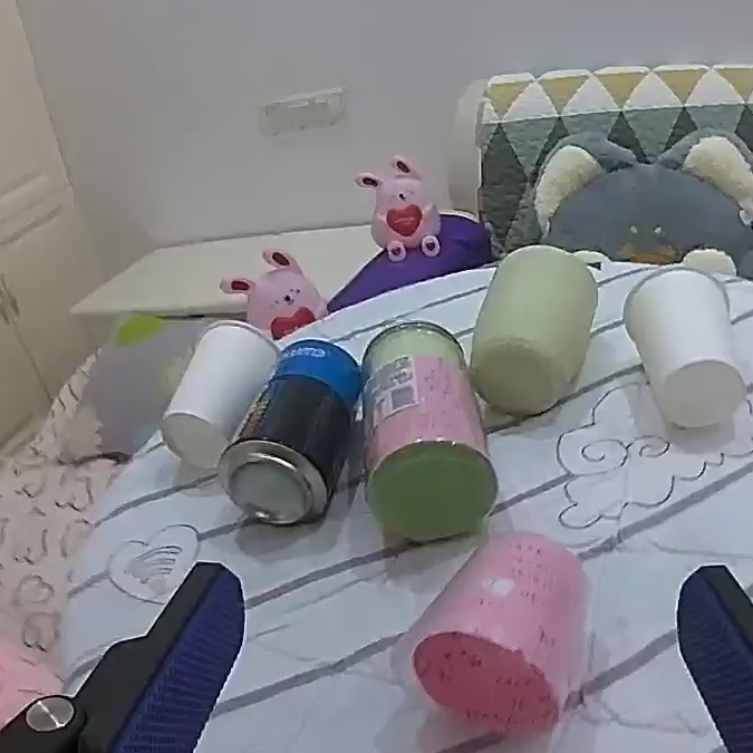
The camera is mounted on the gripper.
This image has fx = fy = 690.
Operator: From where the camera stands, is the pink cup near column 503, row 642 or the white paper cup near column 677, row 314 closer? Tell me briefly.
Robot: Going with the pink cup.
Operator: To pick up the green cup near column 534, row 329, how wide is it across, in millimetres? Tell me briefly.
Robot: Approximately 72 mm.
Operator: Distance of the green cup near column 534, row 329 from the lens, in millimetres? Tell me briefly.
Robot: 415 mm or so.
